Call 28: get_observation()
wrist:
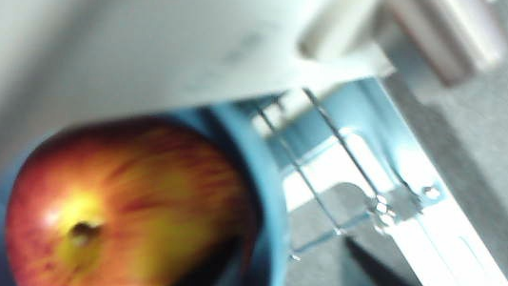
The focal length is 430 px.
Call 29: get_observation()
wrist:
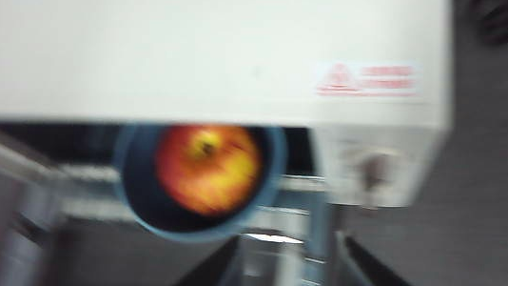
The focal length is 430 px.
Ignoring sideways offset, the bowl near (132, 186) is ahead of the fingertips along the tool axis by 16.2 cm.
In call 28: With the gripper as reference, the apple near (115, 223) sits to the left.
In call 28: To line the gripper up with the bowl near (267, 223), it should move 0.8 cm to the left and 1.1 cm up.
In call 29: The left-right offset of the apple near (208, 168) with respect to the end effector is 5.7 cm to the left.
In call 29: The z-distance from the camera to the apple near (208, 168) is 28.8 cm.
